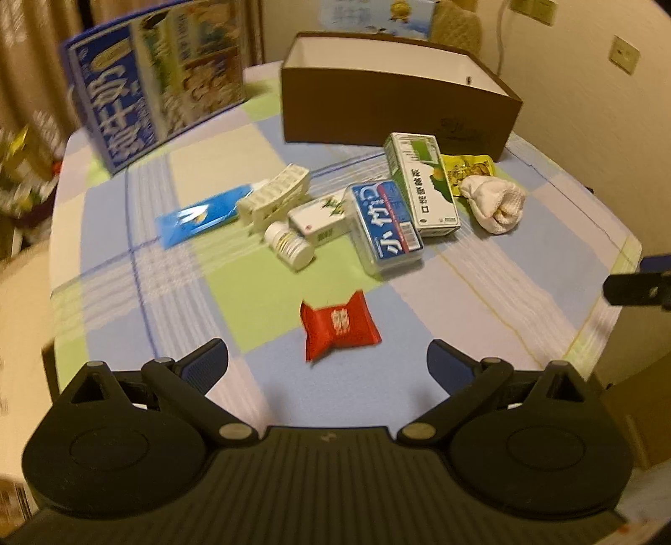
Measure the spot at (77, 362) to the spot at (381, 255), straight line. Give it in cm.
32.2 centimetres

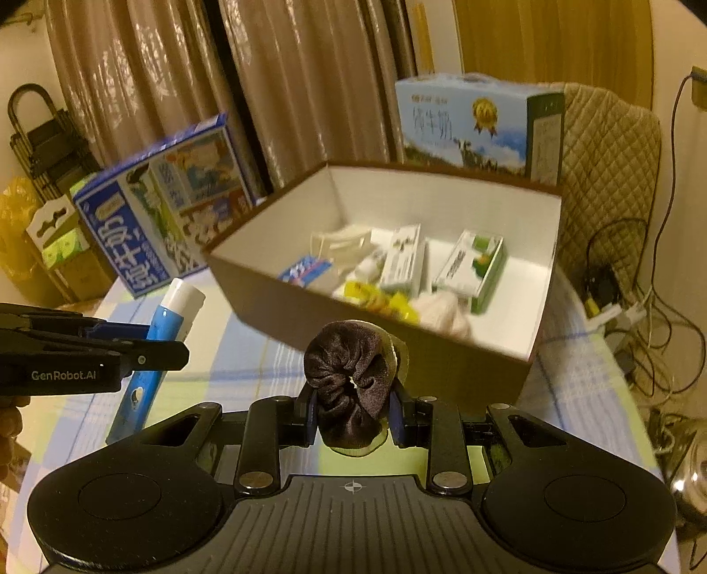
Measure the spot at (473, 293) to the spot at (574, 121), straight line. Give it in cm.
50.0 centimetres

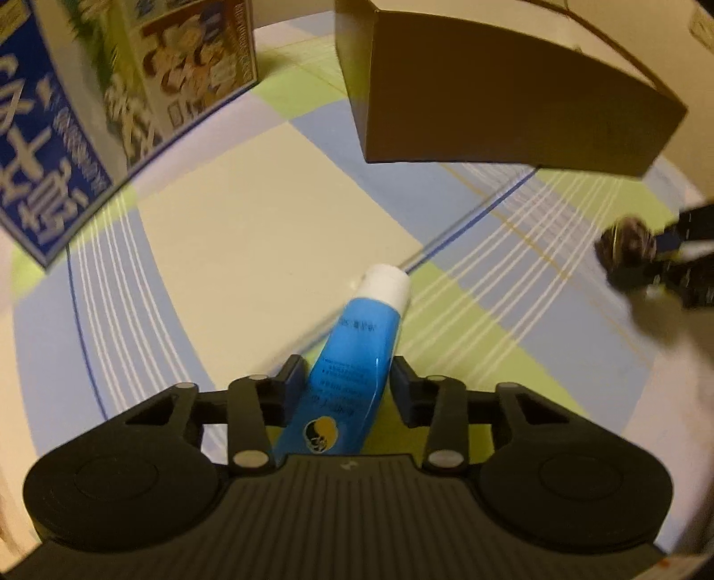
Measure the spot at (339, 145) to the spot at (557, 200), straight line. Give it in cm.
18.9 centimetres

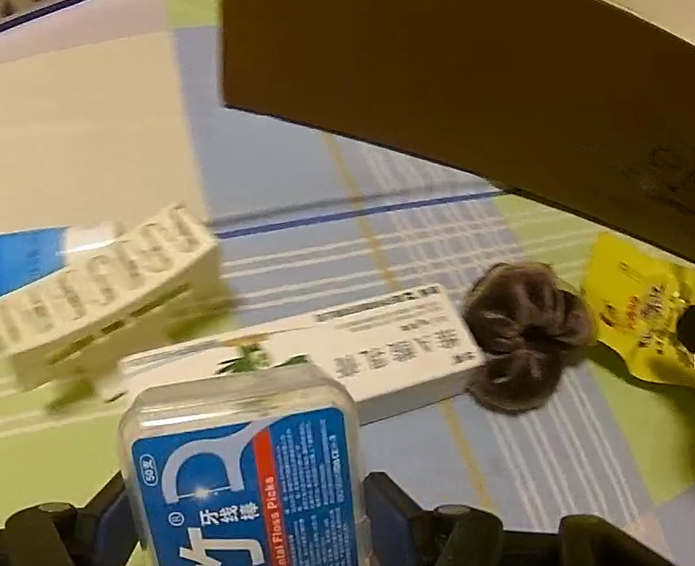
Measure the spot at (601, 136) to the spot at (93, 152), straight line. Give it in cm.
25.4 centimetres

